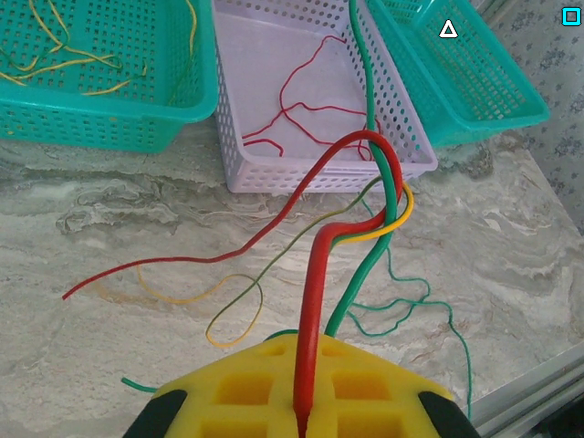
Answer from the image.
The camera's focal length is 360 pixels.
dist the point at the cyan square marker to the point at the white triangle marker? 24.9 cm
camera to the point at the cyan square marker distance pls 70.0 cm
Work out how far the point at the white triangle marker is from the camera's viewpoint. 68.5 cm
